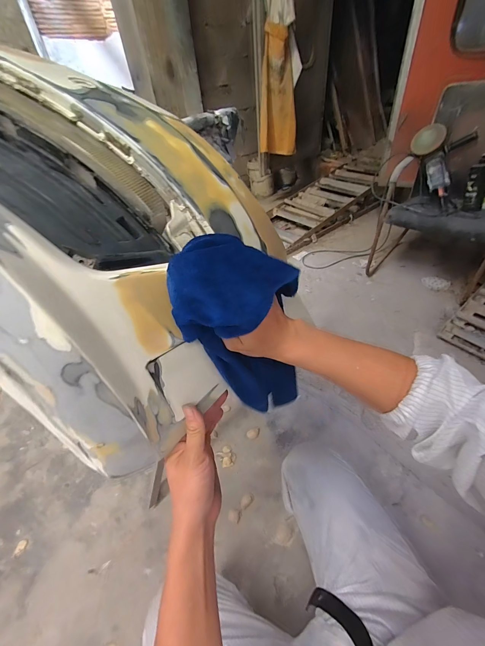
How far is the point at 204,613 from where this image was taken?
281mm

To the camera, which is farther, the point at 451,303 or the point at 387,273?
the point at 387,273

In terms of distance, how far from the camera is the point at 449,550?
27.07 inches

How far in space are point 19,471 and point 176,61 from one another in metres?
2.714

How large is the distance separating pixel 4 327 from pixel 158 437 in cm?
17.9

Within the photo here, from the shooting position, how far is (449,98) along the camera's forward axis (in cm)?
139.2

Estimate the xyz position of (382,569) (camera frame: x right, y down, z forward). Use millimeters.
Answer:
(245, 431, 485)

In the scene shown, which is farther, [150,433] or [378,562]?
[378,562]

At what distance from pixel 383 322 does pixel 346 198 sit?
50.07 inches

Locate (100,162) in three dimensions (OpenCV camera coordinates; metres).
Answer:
(-0.151, -0.171, 0.295)

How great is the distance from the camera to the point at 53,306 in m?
0.206

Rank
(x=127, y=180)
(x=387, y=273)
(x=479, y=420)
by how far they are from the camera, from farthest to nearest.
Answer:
(x=387, y=273) → (x=127, y=180) → (x=479, y=420)

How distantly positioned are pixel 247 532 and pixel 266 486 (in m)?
0.150

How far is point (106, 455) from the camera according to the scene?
10.93 inches

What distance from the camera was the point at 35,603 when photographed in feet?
2.375

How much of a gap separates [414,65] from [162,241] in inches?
91.78

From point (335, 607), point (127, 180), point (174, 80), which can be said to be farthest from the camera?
point (174, 80)

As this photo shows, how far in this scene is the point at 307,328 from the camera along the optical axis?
1.175ft

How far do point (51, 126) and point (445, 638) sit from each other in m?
0.672

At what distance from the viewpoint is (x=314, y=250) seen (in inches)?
76.02

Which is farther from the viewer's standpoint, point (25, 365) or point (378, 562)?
point (378, 562)

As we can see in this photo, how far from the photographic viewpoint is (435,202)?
1.447 m

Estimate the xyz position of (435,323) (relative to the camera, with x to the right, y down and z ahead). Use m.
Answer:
(0.938, 0.001, 1.346)
